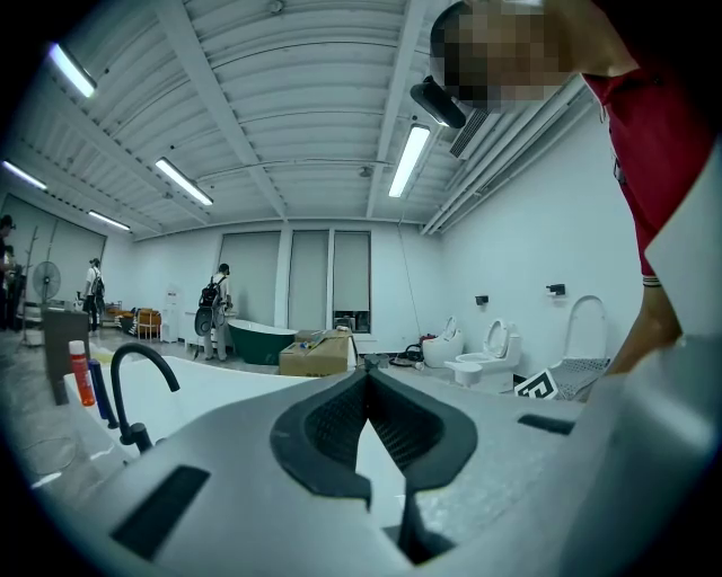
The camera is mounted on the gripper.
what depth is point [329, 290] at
333.0 centimetres.
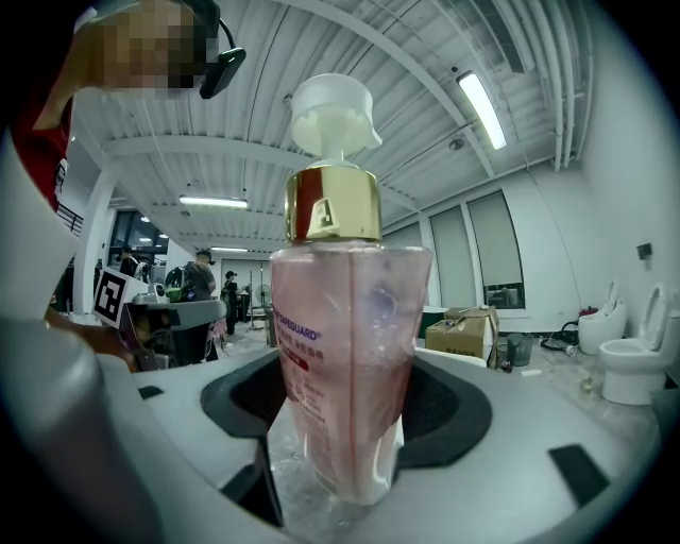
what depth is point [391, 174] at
224.1 centimetres.
